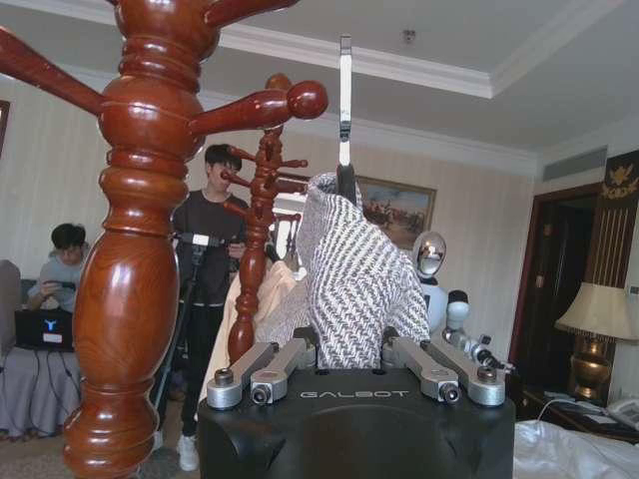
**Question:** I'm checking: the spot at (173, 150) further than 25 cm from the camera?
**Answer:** Yes

